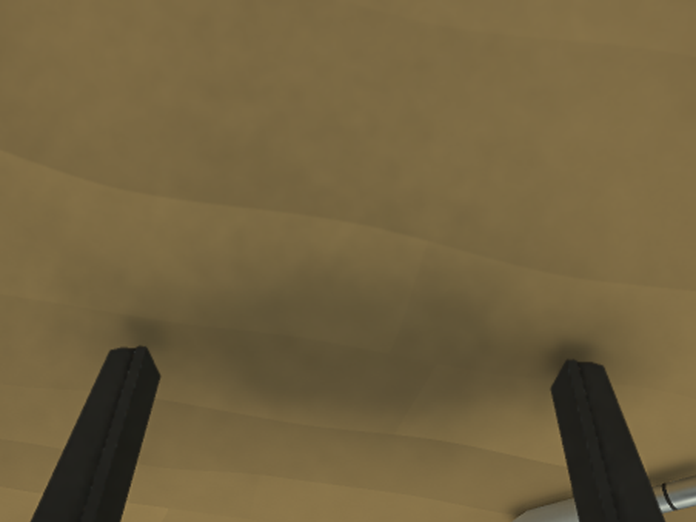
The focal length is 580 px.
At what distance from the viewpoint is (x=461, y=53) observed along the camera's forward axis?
7.1 centimetres

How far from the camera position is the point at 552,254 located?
96mm

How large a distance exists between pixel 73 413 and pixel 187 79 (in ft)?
0.351

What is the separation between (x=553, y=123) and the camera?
3.07 inches

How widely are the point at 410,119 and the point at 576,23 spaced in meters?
0.024

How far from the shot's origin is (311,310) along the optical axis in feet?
0.367

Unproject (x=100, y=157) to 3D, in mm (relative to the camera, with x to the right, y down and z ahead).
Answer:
(-37, -16, 88)

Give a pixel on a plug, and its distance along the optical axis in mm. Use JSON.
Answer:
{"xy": [564, 521], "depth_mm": 161}

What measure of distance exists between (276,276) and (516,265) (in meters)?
0.042

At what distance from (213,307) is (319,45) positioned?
59mm

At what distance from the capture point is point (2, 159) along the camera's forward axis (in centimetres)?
8.9

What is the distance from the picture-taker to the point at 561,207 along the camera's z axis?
3.49 inches

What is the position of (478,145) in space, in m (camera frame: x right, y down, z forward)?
(0.018, -0.016, 0.081)

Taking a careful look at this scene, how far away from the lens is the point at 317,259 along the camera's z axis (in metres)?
0.101

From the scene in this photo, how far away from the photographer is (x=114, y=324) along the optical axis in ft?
0.393
